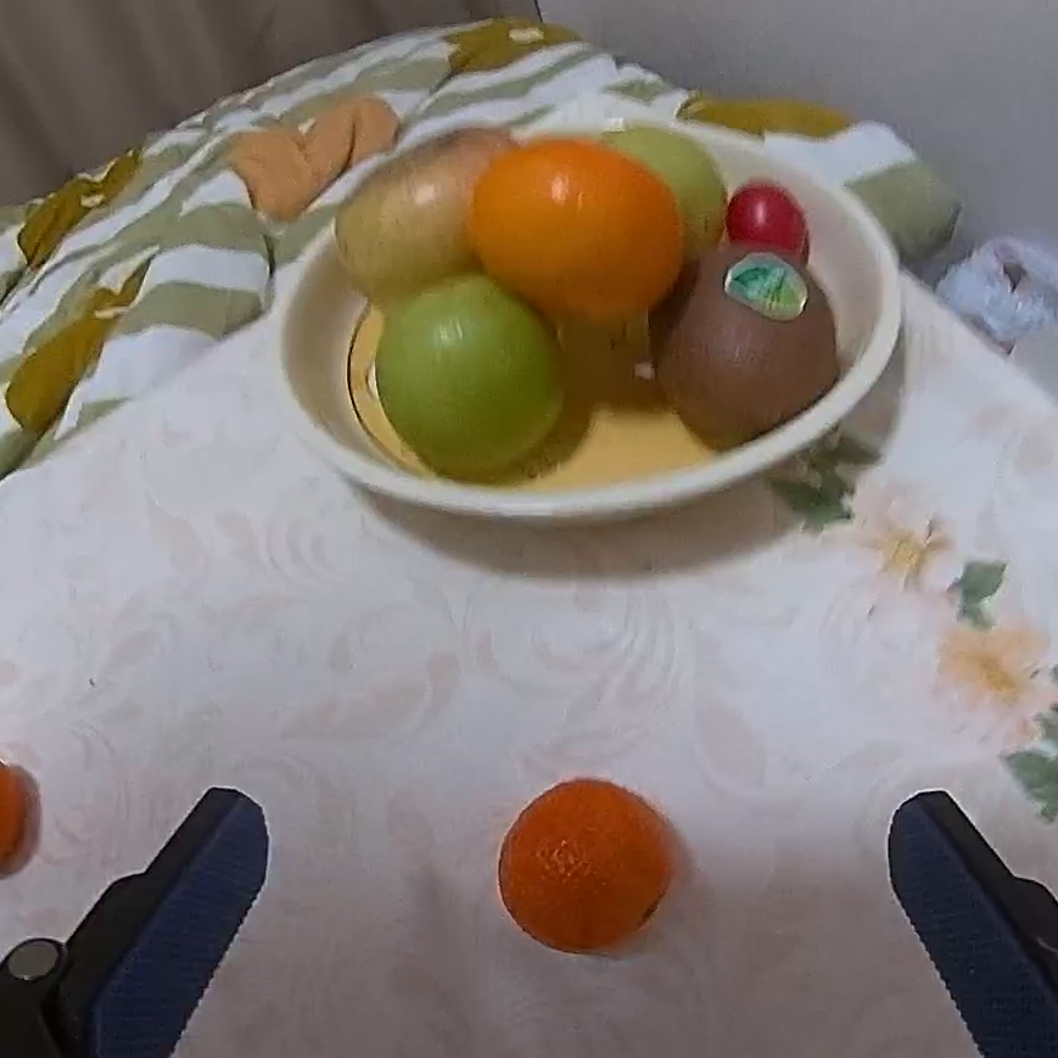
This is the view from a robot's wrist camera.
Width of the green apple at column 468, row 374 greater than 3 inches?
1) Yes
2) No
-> 2
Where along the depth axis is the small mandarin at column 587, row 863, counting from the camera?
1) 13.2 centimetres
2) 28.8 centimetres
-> 1
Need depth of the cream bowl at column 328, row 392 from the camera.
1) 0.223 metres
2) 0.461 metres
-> 1
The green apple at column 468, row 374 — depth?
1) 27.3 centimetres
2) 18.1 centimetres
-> 2
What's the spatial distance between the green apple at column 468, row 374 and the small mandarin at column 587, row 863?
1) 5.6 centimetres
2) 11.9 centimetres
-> 2
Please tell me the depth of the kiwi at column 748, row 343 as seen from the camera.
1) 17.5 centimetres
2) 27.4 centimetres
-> 1
